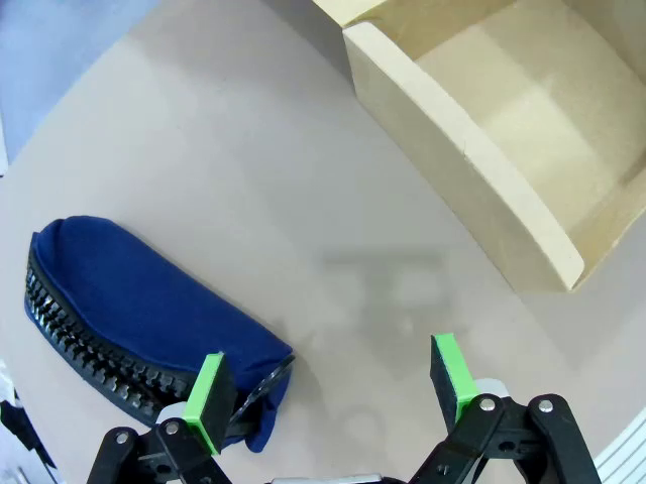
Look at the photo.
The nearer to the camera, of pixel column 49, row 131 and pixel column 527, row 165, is pixel column 527, row 165.
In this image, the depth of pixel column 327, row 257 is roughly 25 centimetres.
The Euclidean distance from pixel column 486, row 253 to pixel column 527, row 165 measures 7 centimetres.
